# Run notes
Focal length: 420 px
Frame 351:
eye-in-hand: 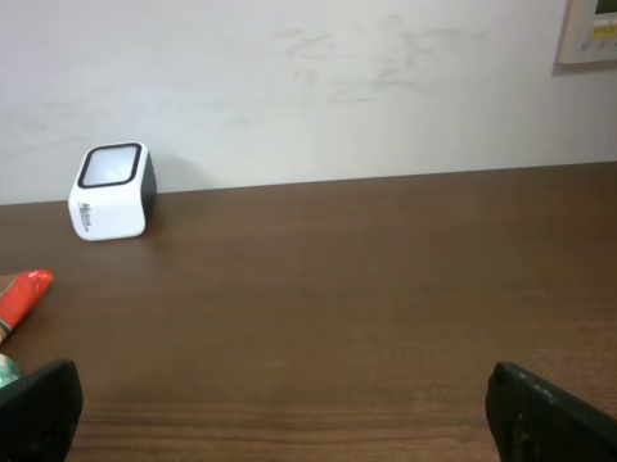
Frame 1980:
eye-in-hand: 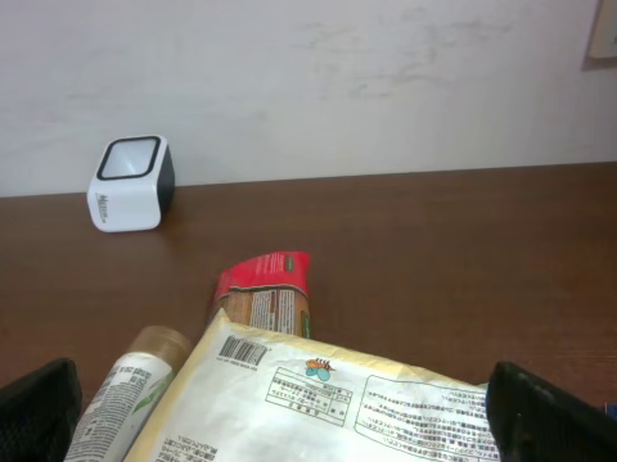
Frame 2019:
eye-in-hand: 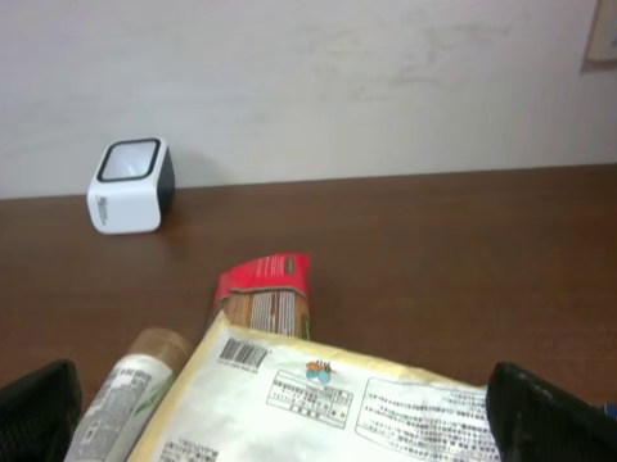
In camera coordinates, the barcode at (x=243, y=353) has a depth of 0.235 metres.
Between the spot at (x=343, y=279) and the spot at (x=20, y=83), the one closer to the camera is the spot at (x=343, y=279).
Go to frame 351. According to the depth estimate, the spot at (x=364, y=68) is 0.549 metres from the camera.
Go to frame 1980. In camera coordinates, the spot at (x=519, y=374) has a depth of 0.087 metres.
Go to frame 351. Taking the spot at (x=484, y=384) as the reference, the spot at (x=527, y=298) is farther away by 0.076 metres.
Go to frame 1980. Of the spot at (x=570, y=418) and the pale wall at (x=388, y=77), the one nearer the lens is the spot at (x=570, y=418).
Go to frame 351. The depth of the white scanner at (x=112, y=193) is 0.494 metres.
